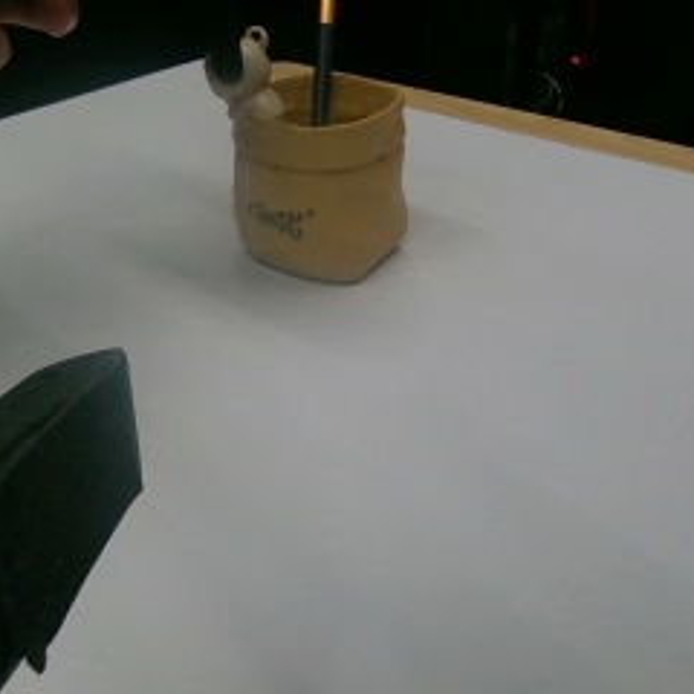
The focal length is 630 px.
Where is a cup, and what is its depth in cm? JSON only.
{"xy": [325, 198], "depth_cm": 27.0}
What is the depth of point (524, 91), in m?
1.83
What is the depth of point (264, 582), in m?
0.18
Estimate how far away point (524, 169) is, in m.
0.40
